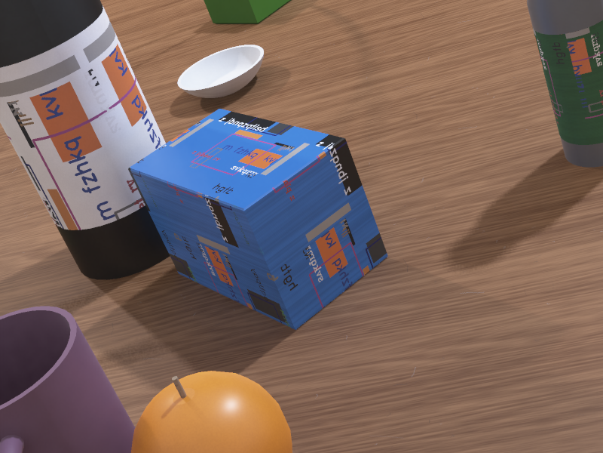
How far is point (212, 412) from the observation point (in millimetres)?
440

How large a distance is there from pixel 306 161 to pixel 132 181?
15.2 centimetres

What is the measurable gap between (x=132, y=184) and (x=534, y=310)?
10.67 inches

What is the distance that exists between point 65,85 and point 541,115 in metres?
0.296

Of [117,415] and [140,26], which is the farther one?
[140,26]

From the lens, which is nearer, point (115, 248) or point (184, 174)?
point (184, 174)

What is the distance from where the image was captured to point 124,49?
110.1 centimetres

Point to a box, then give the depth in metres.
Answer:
[261, 213], 0.547 metres

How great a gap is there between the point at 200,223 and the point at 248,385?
0.512ft

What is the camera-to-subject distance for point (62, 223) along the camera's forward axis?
686 mm

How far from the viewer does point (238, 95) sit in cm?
88.9

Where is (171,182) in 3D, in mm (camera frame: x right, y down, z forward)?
(-72, -24, 596)

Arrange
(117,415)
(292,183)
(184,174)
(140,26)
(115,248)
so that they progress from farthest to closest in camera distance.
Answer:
(140,26) → (115,248) → (184,174) → (292,183) → (117,415)

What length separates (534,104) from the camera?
700mm

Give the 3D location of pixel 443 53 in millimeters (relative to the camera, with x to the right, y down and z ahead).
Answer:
(108, -131, 818)

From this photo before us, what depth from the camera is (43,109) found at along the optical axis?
24.94 inches

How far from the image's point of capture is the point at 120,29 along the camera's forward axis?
116.8 cm

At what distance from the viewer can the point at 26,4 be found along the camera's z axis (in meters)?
0.605
